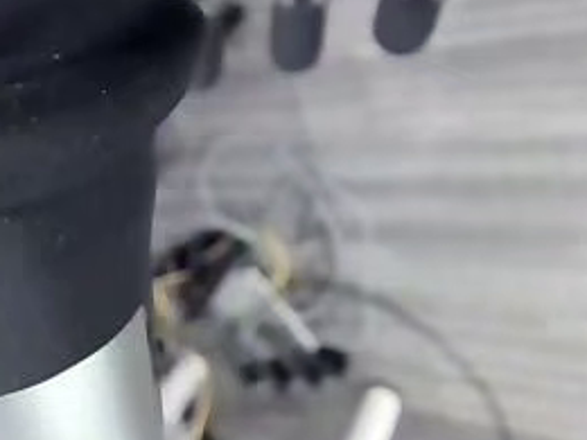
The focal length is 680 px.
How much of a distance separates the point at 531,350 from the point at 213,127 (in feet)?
1.698

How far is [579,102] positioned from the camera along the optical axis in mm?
699

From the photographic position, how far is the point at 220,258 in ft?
3.357

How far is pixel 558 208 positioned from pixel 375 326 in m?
0.356

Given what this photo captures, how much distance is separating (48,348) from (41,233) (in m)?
0.015

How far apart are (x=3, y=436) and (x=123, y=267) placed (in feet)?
0.079

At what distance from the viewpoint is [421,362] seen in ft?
3.517

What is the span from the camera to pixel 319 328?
1.118 metres

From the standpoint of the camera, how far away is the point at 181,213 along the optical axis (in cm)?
106.5

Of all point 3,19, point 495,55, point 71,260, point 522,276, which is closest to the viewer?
point 3,19

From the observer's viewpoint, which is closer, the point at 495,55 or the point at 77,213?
the point at 77,213

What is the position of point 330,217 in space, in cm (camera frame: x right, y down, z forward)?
(4.9, -0.6, 94.6)

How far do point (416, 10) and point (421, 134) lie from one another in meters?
0.629

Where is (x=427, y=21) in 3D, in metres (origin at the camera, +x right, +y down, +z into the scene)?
(0.035, -0.052, 0.176)

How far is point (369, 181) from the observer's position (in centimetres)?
87.9

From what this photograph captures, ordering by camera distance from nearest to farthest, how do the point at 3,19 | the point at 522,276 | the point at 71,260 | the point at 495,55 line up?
1. the point at 3,19
2. the point at 71,260
3. the point at 495,55
4. the point at 522,276

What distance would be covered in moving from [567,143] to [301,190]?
1.121 ft

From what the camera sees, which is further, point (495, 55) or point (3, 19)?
point (495, 55)

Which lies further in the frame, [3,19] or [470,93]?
[470,93]

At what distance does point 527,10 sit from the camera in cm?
65.0

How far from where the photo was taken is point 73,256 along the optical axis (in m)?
0.071

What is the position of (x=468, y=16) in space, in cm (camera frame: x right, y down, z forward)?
(17.4, -20.4, 67.8)

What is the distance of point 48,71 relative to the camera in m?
0.057
